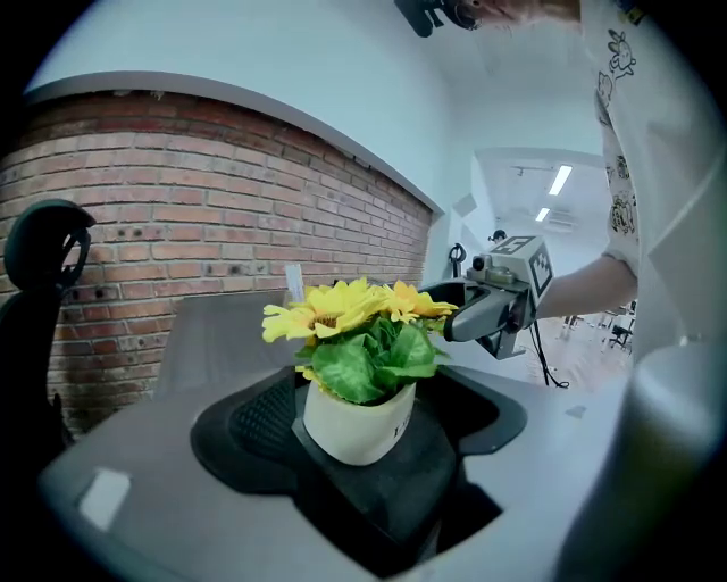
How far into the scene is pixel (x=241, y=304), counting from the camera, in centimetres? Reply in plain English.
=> The camera is separated from pixel (x=241, y=304) by 45.9 centimetres.
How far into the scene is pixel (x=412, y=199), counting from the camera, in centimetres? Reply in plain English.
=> The camera is separated from pixel (x=412, y=199) by 120.3 centimetres.
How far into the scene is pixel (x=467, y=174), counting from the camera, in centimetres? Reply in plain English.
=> The camera is separated from pixel (x=467, y=174) by 125.5 centimetres.
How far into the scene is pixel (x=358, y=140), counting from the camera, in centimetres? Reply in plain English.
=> The camera is separated from pixel (x=358, y=140) by 58.6 centimetres.
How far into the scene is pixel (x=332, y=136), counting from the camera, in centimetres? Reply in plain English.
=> The camera is separated from pixel (x=332, y=136) by 55.2 centimetres.
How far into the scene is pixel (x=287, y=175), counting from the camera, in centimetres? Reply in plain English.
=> The camera is separated from pixel (x=287, y=175) by 55.8 centimetres.
